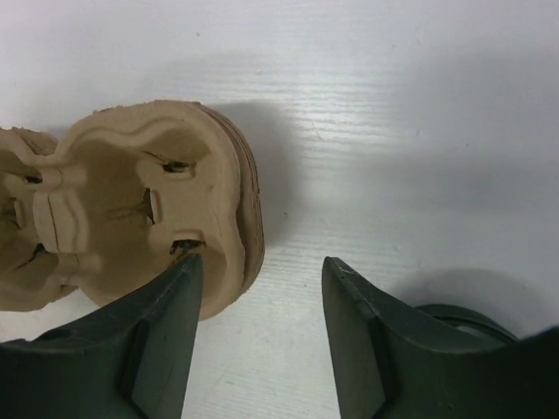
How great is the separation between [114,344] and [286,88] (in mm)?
178

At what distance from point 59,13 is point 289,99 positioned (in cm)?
16.5

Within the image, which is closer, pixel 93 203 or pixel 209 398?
pixel 93 203

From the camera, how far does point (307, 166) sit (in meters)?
0.221

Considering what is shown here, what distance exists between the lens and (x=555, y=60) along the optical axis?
0.585ft

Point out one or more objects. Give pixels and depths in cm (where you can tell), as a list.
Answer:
- cup carrier (102, 208): 20.6 cm
- takeout coffee (454, 318)

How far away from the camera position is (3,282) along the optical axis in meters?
0.231

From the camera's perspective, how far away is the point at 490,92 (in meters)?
0.188

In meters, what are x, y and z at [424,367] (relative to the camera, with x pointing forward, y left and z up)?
(0.055, -0.020, -0.022)

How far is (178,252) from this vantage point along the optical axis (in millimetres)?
225

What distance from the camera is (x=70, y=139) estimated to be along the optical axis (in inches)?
7.36

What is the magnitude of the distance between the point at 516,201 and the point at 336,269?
0.403 ft

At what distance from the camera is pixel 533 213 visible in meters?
0.194

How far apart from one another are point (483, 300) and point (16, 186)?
0.297 m

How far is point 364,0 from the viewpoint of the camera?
195 mm

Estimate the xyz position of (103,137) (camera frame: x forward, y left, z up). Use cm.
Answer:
(18.5, 8.5, 3.5)

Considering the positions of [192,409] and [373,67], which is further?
[192,409]
